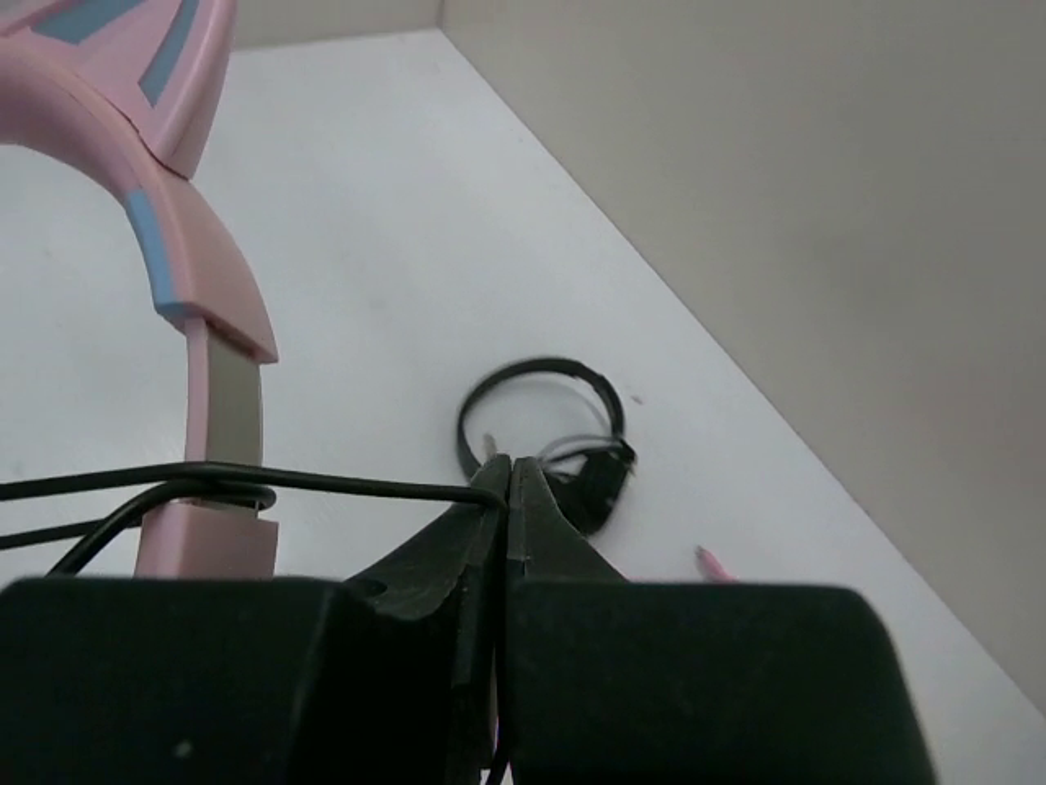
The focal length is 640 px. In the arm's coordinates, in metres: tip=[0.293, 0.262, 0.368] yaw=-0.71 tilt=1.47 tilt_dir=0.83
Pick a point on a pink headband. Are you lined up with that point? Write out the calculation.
Pink headband: pixel (110, 82)
Going straight down, the gripper lands at: (367, 695)
Error right in the picture: about -0.088 m
Error up in the picture: about 0.040 m
Picture right, in the arm's axes = (cos(yaw), sin(yaw)) = (cos(-0.71), sin(-0.71)) = (0.758, -0.652)
Picture up, in the arm's axes = (-sin(yaw), cos(yaw)) = (0.652, 0.758)
Move = error right * picture right + error up * picture up = -0.088 * (0.758, -0.652) + 0.040 * (0.652, 0.758) = (-0.041, 0.088) m
Target = tip + move = (0.293, 0.262) + (-0.041, 0.088) = (0.252, 0.350) m
Length of the move = sqrt((-0.041)^2 + 0.088^2) = 0.097 m
Lined up (within 0.02 m)? 0.097 >= 0.02, so no
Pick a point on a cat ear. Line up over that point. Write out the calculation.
Cat ear: pixel (154, 56)
Going straight down, the gripper lands at: (367, 695)
Error right in the picture: about -0.083 m
Error up in the picture: about 0.046 m
Picture right, in the arm's axes = (cos(yaw), sin(yaw)) = (cos(-0.71), sin(-0.71)) = (0.758, -0.652)
Picture up, in the arm's axes = (-sin(yaw), cos(yaw)) = (0.652, 0.758)
Move = error right * picture right + error up * picture up = -0.083 * (0.758, -0.652) + 0.046 * (0.652, 0.758) = (-0.033, 0.089) m
Target = tip + move = (0.293, 0.262) + (-0.033, 0.089) = (0.260, 0.351) m
Length of the move = sqrt((-0.033)^2 + 0.089^2) = 0.095 m
Lined up before the move (within 0.02 m)? 0.095 >= 0.02, so no
